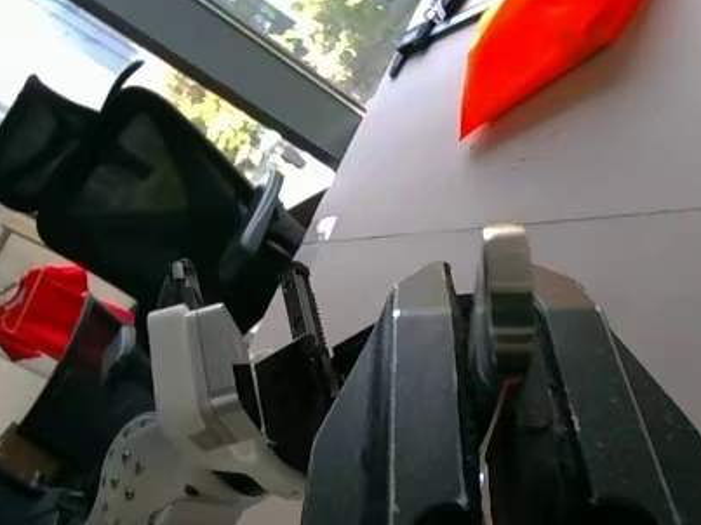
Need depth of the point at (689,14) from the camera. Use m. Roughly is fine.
Approx. 0.40 m
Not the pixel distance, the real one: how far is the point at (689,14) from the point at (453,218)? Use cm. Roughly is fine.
Approx. 21 cm
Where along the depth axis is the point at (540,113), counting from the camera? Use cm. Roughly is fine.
Approx. 49 cm
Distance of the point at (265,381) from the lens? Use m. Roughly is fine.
Approx. 0.29 m
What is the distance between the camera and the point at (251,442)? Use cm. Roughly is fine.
Approx. 26 cm
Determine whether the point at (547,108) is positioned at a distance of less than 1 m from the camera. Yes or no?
Yes
